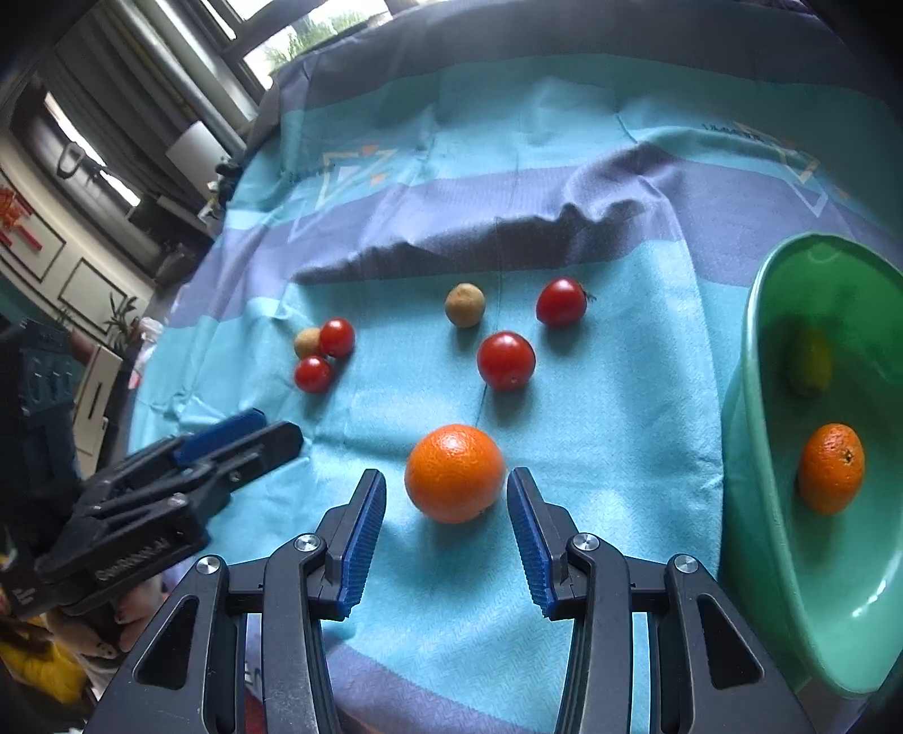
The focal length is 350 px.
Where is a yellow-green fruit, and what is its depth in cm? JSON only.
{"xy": [465, 304], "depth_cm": 20.7}
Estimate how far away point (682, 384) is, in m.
0.128
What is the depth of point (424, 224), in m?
0.258
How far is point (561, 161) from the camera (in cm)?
27.3
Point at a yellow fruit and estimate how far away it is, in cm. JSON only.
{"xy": [308, 337], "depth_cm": 24.4}
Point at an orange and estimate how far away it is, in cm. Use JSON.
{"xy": [456, 467], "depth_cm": 13.4}
